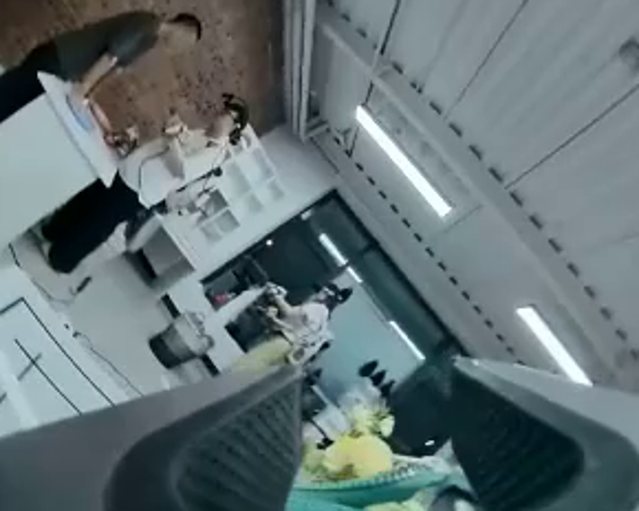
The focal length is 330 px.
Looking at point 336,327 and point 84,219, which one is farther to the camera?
point 336,327

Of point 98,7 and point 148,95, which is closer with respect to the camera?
point 98,7

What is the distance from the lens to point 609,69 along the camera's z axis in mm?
1086

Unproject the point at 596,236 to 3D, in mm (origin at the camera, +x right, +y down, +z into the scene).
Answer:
(1821, -70, 1765)

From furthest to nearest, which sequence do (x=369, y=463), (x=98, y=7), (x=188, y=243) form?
1. (x=188, y=243)
2. (x=98, y=7)
3. (x=369, y=463)

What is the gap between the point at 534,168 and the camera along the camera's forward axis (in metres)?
1.899

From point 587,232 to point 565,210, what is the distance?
218mm

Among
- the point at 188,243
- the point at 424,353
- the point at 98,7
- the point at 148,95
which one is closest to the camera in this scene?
the point at 98,7

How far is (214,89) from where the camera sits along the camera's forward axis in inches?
117.79

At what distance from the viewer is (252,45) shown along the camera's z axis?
9.047 feet

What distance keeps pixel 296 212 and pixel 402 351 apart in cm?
216.2

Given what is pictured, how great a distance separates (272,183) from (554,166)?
2.934 meters

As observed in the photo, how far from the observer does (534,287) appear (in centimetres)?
265.1

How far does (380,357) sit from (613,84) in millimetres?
3648

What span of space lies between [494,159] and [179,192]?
224.0 cm

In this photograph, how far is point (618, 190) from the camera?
143.9 cm

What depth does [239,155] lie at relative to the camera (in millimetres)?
3513

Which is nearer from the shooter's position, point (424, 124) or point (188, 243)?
point (424, 124)

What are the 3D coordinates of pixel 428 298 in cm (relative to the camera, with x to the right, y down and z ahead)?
(131.5, 54.9, 394.3)

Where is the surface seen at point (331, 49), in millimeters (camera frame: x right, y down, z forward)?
(71, -2061, 2964)

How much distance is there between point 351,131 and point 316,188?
85.8 centimetres

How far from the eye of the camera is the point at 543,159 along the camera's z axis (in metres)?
1.790

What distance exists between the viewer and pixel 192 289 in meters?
3.844
